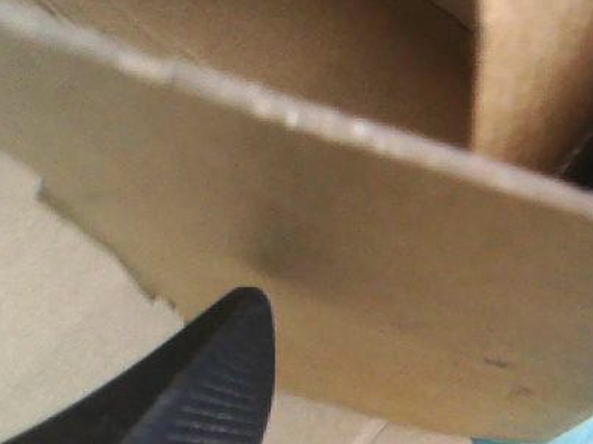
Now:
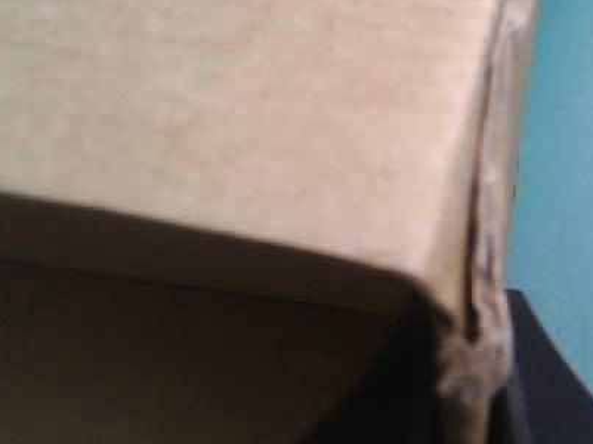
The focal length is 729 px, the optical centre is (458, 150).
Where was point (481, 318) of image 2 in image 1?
moved
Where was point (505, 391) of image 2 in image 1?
on the gripper
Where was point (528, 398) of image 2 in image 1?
on the gripper
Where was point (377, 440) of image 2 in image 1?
on the gripper
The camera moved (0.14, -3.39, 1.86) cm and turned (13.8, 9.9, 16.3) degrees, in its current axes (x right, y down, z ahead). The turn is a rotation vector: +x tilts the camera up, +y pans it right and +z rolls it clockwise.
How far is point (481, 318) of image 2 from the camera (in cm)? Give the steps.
In image 1: it moved, so can't triangulate
Depth ≈ 9.0 cm
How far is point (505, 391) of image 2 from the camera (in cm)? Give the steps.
In image 1: it moves with the camera, so can't triangulate
Depth ≈ 8.7 cm
